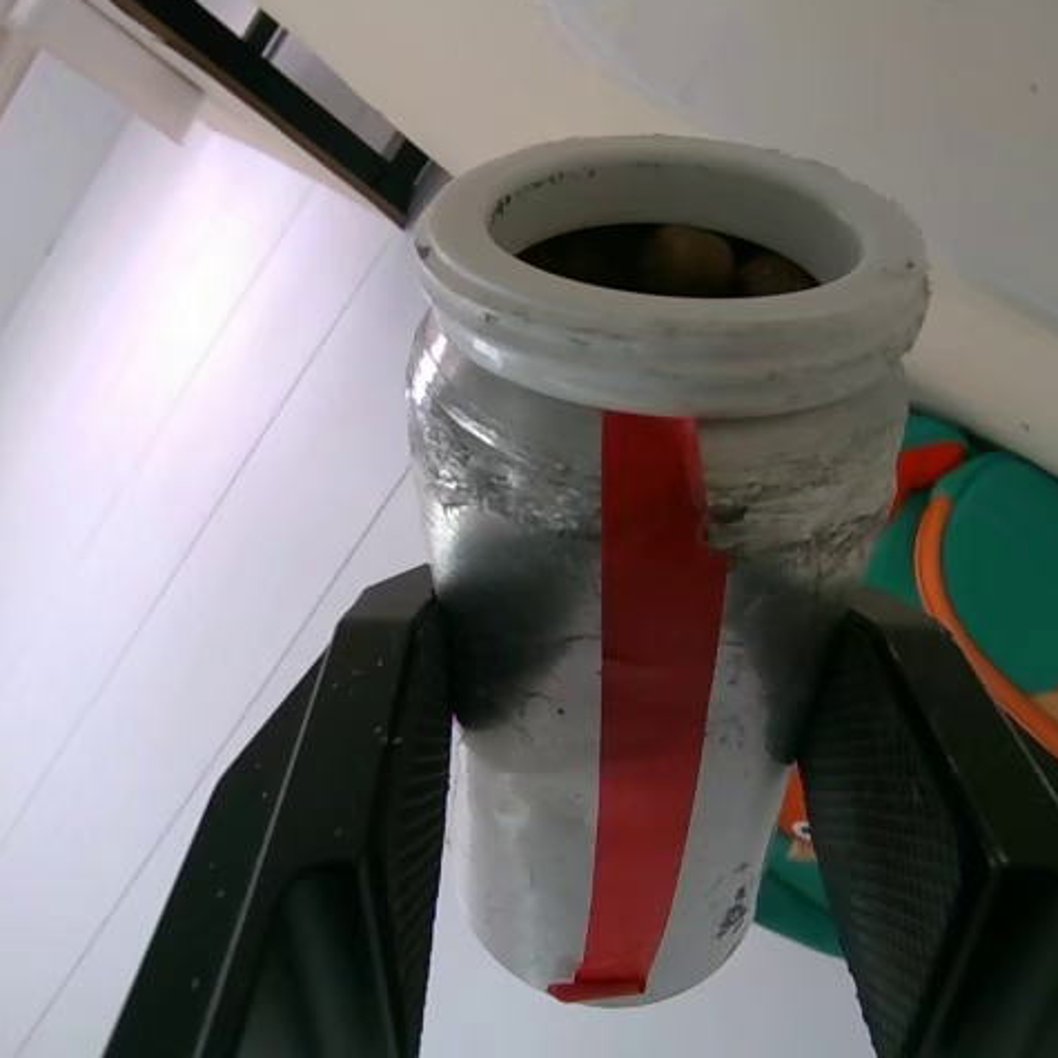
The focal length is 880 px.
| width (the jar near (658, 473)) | 3.8 centimeters |
